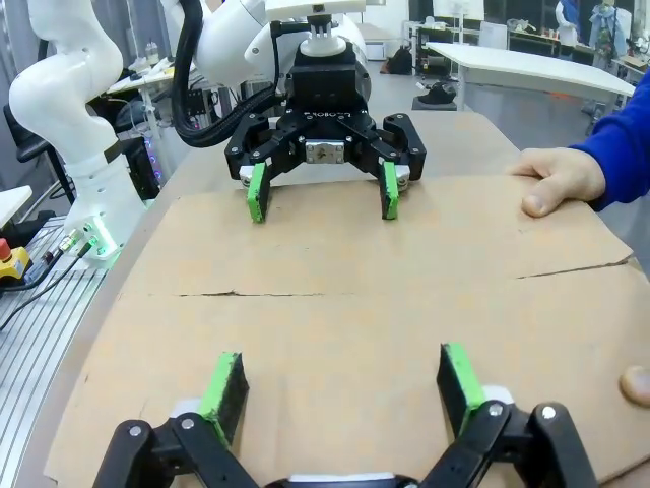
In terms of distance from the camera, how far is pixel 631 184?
25.7cm

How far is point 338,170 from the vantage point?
0.53 metres

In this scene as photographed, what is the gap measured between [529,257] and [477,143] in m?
0.45

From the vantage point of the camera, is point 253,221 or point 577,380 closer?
point 577,380

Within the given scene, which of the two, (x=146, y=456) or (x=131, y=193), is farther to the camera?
(x=131, y=193)

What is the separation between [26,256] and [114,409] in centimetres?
73.6

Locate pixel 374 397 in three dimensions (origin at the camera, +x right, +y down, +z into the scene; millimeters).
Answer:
(19, 56, 136)

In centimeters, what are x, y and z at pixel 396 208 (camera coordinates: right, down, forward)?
(4.8, -3.1, 24.4)

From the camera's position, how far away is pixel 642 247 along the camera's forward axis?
4.999 feet

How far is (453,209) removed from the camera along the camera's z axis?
254 mm

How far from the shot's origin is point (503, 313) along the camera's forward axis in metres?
0.17

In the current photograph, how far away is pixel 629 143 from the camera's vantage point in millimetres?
249

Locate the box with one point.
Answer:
(335,264)

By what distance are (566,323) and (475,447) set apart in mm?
112

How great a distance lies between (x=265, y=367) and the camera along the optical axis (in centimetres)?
15.0

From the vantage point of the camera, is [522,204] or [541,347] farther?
[522,204]

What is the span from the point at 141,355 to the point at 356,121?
229 millimetres

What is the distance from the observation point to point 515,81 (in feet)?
3.96
